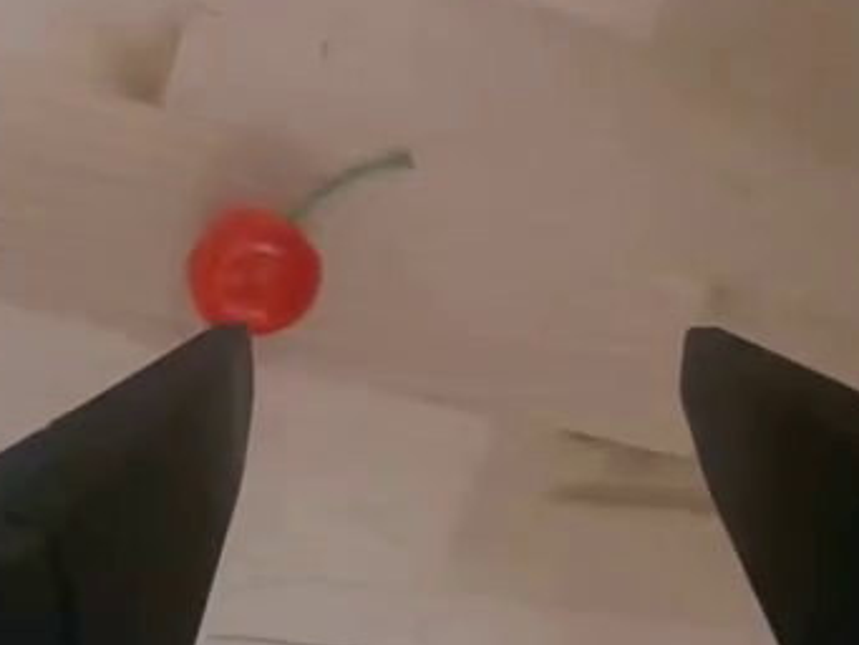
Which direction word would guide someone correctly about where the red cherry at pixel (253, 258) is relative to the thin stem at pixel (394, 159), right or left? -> Left.
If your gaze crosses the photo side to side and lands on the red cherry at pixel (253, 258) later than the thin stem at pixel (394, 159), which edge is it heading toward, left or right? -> Left.
